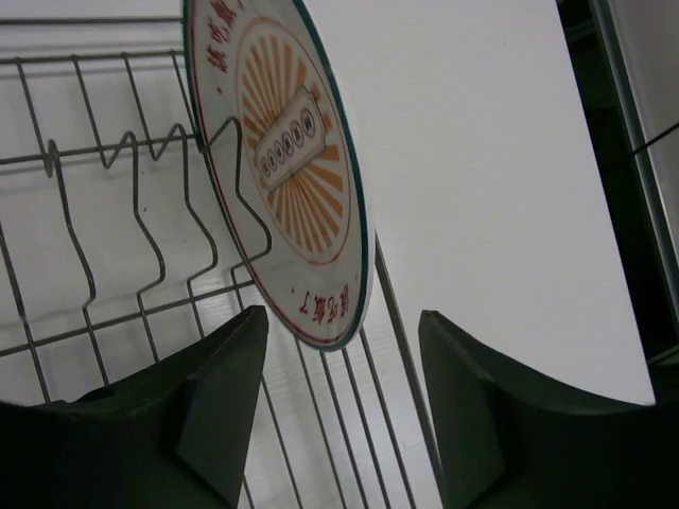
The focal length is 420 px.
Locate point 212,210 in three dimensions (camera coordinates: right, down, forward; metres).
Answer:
(-0.100, -0.037, 0.311)

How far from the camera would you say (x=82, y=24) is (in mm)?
291

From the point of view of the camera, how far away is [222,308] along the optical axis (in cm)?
30.6

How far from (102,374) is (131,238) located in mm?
93

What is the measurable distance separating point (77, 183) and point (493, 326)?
362 millimetres

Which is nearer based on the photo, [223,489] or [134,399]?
[134,399]

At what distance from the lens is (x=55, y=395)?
0.26 m

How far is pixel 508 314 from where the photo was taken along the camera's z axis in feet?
1.33

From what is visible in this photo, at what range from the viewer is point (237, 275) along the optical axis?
1.024 ft

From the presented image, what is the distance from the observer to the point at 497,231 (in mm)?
413

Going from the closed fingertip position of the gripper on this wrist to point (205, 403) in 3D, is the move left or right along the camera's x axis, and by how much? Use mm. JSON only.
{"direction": "left", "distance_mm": 27}

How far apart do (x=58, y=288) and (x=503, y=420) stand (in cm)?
29.1

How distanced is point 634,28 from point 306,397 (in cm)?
70.6

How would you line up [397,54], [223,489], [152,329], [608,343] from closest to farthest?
[223,489]
[152,329]
[397,54]
[608,343]

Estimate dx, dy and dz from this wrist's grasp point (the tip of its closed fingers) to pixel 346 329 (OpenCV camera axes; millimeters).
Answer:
(2, 11, 47)

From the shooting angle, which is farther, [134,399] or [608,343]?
[608,343]

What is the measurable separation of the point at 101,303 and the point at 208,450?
0.23 m

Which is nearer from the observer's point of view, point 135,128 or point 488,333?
point 135,128

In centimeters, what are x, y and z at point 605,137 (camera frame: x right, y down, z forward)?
(41.4, -19.6, 66.2)

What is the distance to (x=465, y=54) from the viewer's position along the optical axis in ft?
1.40

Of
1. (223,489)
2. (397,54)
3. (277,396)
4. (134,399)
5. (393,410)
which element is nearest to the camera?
(134,399)

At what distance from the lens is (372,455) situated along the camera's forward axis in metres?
0.34

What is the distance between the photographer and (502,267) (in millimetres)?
410

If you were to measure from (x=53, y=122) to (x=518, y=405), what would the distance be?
330mm

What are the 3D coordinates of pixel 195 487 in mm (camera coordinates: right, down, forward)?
(-30, 45, 82)

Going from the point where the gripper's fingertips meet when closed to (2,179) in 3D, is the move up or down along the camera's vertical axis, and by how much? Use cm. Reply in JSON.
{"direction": "up", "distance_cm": 7.3}

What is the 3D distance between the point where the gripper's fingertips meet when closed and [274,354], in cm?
18.2
